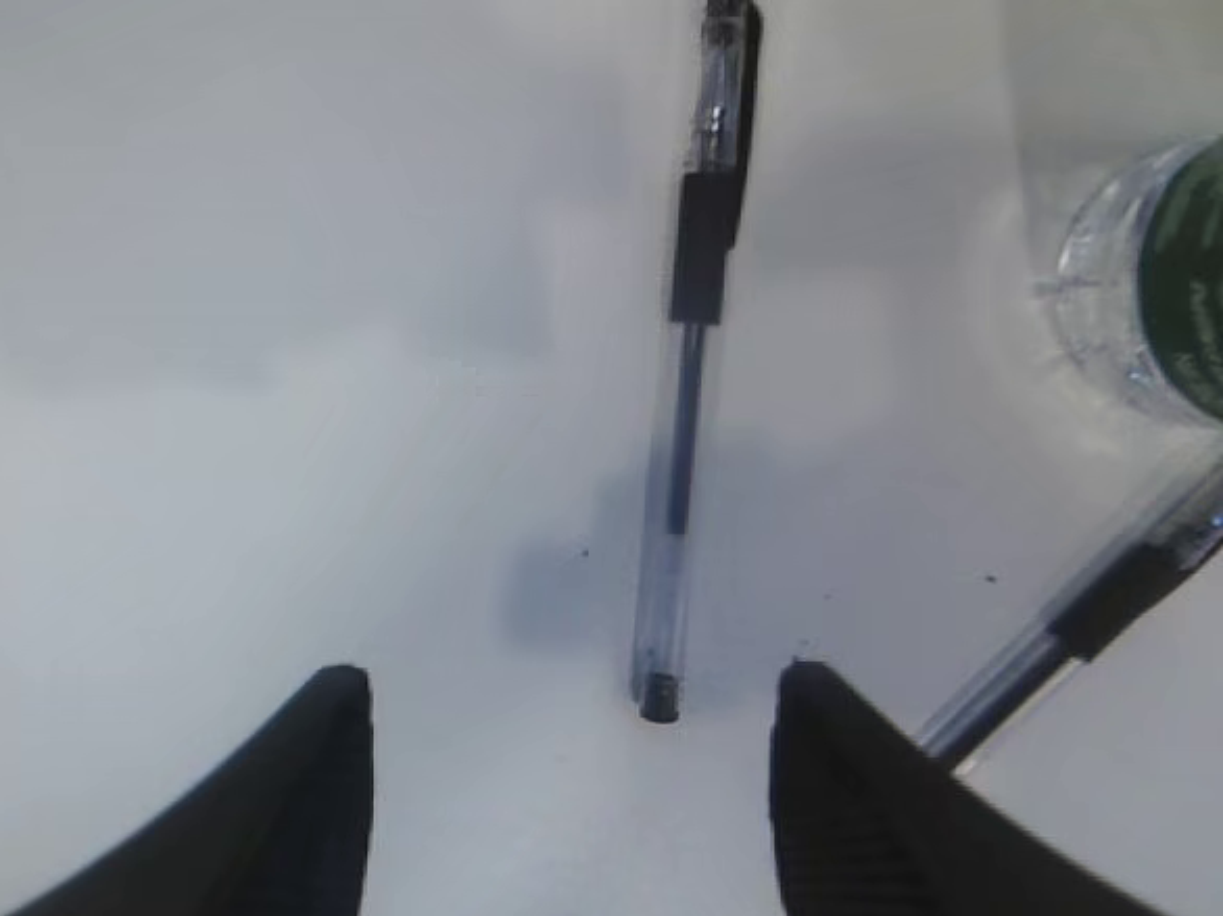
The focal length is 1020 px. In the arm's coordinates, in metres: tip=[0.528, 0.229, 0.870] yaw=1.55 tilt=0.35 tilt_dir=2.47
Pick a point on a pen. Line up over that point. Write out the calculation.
Pen: at (1123, 589)
Spot straight below the gripper: (471, 579)
Error right in the image ≈ 0.145 m
Error up in the image ≈ -0.004 m
Image right, in the arm's axes = (cos(yaw), sin(yaw)) = (cos(1.55), sin(1.55)) = (0.021, 1.000)
Image up, in the arm's axes = (-sin(yaw), cos(yaw)) = (-1.000, 0.021)
Move = error right × image right + error up × image up = 0.145 × (0.021, 1.000) + (-0.004) × (-1.000, 0.021) = (0.007, 0.145) m
New position = tip + move = (0.528, 0.229) + (0.007, 0.145) = (0.535, 0.374) m
Length of the move = √(0.007² + 0.145²) = 0.145 m
Already lined up (within 0.02 m)? 0.145 ≥ 0.02, so no
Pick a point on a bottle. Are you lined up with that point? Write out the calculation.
Bottle: at (1136, 291)
Spot straight below the gripper: (471, 579)
Error right in the image ≈ 0.125 m
Error up in the image ≈ 0.060 m
Image right, in the arm's axes = (cos(yaw), sin(yaw)) = (cos(1.55), sin(1.55)) = (0.021, 1.000)
Image up, in the arm's axes = (-sin(yaw), cos(yaw)) = (-1.000, 0.021)
Move = error right × image right + error up × image up = 0.125 × (0.021, 1.000) + 0.060 × (-1.000, 0.021) = (-0.057, 0.126) m
New position = tip + move = (0.528, 0.229) + (-0.057, 0.126) = (0.471, 0.355) m
Length of the move = √((-0.057)² + 0.126²) = 0.138 m
Lined up (within 0.02 m)? 0.138 ≥ 0.02, so no
